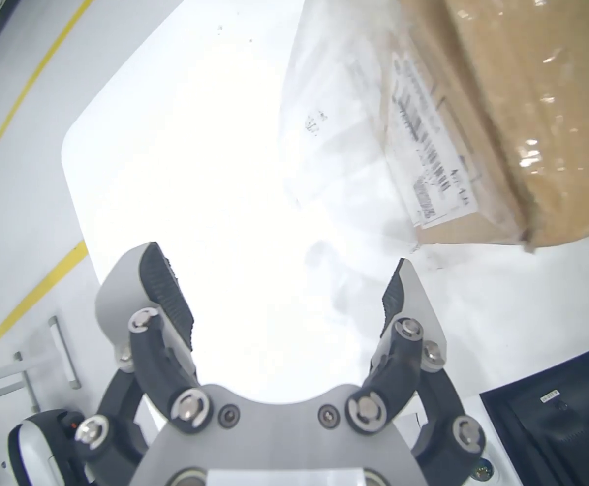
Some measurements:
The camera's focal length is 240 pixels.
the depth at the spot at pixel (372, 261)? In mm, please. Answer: 241 millimeters
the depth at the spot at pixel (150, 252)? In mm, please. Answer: 95 millimeters
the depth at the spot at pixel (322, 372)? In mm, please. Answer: 253 millimeters
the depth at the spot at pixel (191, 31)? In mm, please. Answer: 305 millimeters
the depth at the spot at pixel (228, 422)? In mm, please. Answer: 56 millimeters
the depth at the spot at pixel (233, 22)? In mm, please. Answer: 286 millimeters
